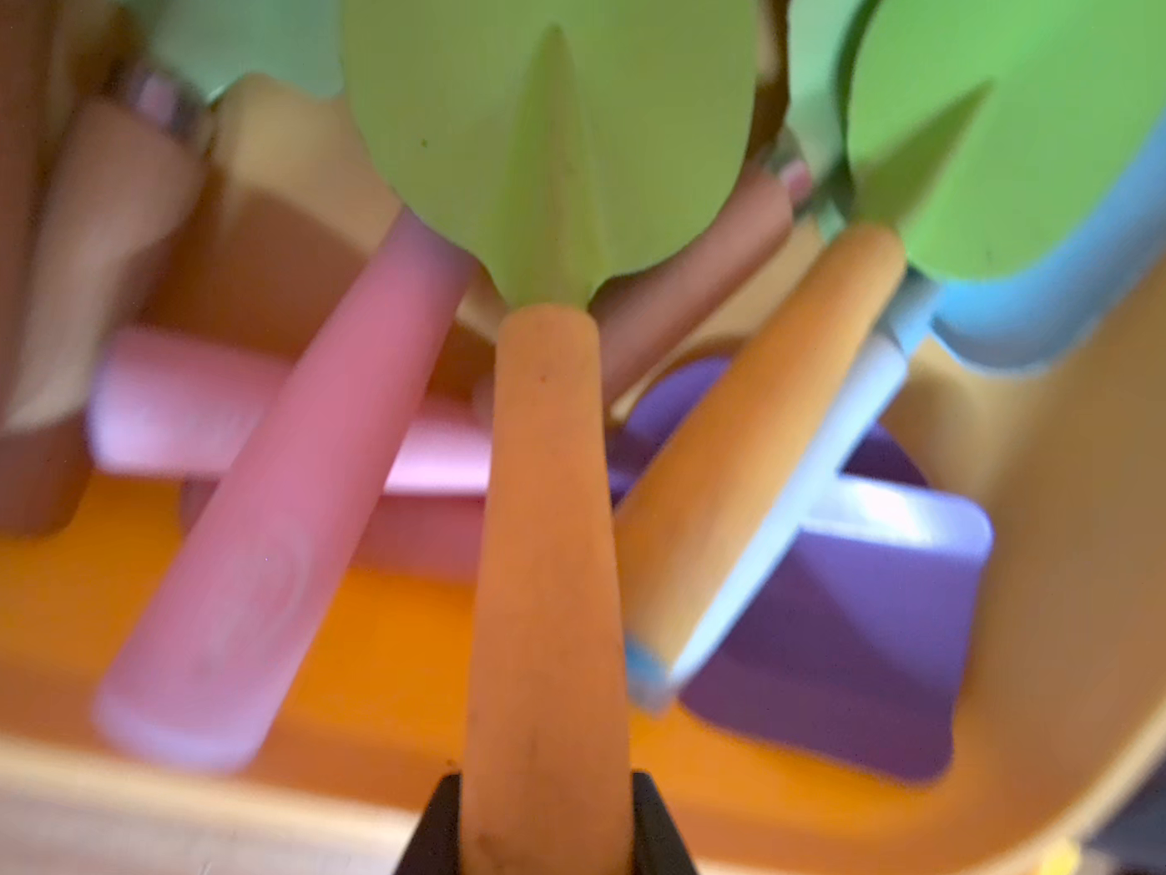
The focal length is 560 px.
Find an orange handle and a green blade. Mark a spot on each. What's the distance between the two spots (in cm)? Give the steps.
Orange handle: pixel (545, 808), depth ≈ 7.1 cm
Green blade: pixel (1041, 85), depth ≈ 12.8 cm
Offset across the image ≈ 16.8 cm
Depth offset = 12.8 − 7.1 = 5.7 cm
Distance = √(offset across the image² + depth offset²) = √(16.8² + 5.7²) = 17.7 cm
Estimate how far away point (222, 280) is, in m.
0.128
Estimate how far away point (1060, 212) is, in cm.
13.2
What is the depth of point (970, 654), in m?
0.154
